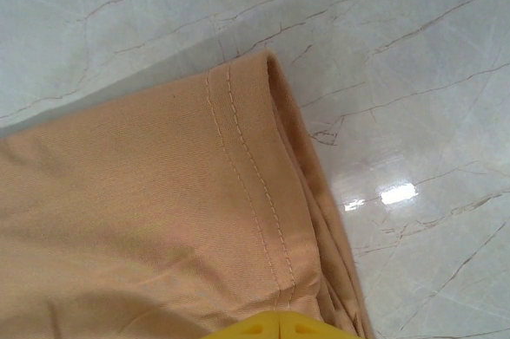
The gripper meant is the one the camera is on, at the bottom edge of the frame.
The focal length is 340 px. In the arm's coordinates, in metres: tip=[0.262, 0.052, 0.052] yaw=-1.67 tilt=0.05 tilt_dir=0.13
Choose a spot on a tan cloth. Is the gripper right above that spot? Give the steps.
Tan cloth: pixel (168, 212)
Where the gripper would land: (279, 268)
Error right in the picture: about -0.038 m
Error up in the picture: about 0.019 m
Picture right, in the arm's axes = (cos(yaw), sin(yaw)) = (cos(-1.67), sin(-1.67)) = (-0.099, -0.995)
Picture up, in the arm's axes = (-sin(yaw), cos(yaw)) = (0.995, -0.099)
Move = error right * picture right + error up * picture up = -0.038 * (-0.099, -0.995) + 0.019 * (0.995, -0.099) = (0.023, 0.036) m
Target = tip + move = (0.262, 0.052) + (0.023, 0.036) = (0.285, 0.088) m
Length of the move = sqrt(0.023^2 + 0.036^2) = 0.043 m
Lined up (within 0.02 m)? 0.043 >= 0.02, so no
